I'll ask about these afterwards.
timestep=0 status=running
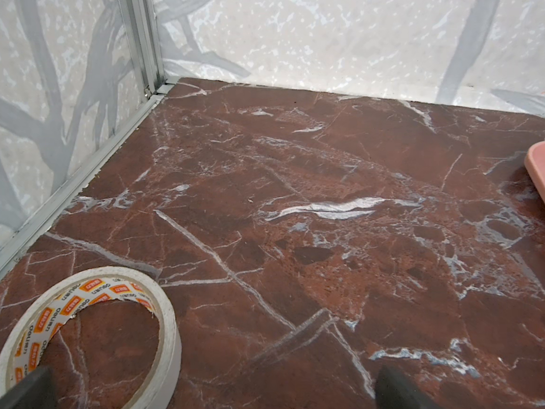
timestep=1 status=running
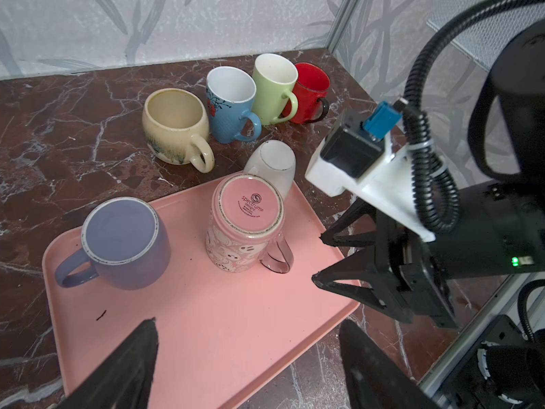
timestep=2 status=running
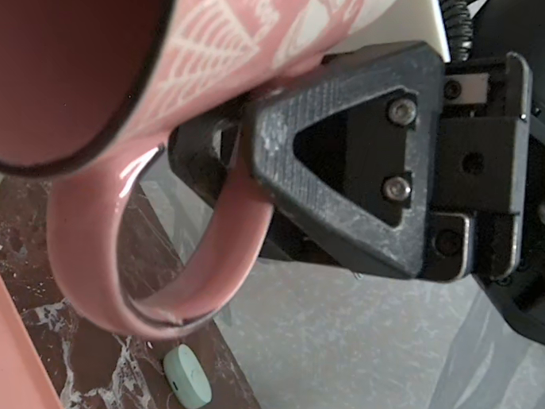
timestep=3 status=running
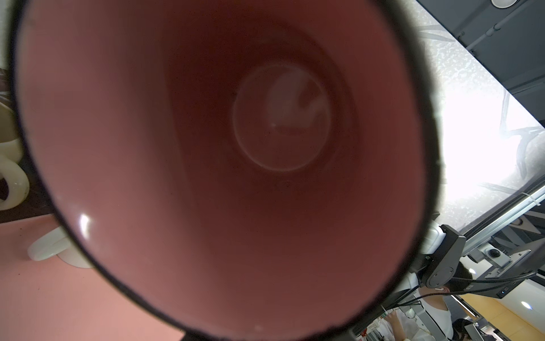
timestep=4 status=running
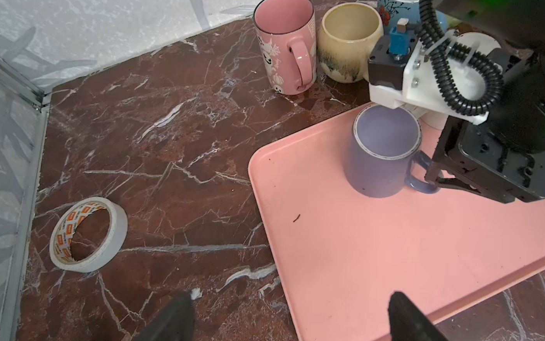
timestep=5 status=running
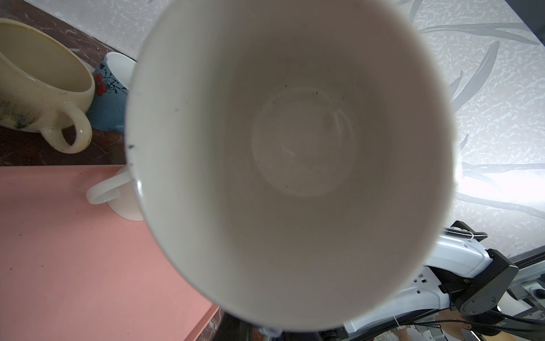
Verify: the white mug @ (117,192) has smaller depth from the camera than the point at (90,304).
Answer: no
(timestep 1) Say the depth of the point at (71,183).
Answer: approximately 31.8 centimeters
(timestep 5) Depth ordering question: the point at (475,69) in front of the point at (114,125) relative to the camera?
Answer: no
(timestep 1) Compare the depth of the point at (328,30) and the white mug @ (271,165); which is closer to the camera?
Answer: the white mug @ (271,165)
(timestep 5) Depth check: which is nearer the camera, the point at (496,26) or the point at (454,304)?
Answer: the point at (454,304)
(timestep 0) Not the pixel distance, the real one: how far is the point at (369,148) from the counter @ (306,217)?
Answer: approximately 11.3 centimeters
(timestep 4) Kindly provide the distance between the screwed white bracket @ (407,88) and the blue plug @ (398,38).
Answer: approximately 3.5 centimeters
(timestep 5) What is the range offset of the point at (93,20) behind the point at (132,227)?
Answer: approximately 14.4 centimeters
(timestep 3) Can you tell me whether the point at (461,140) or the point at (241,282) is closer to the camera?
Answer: the point at (241,282)
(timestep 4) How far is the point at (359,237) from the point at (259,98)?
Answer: approximately 27.0 centimeters
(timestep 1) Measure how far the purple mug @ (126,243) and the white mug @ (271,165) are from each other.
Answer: approximately 19.4 centimeters
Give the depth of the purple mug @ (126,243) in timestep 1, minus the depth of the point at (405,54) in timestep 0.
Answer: -17.8 centimeters
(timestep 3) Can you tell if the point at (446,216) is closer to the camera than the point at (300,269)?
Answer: no
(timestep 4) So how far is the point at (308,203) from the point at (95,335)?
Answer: approximately 30.0 centimeters
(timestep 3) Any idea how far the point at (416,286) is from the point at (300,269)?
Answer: approximately 42.6 centimeters
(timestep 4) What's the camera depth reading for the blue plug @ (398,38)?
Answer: approximately 18.2 centimeters
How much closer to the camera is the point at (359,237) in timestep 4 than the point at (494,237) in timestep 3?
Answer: 28.7 centimeters
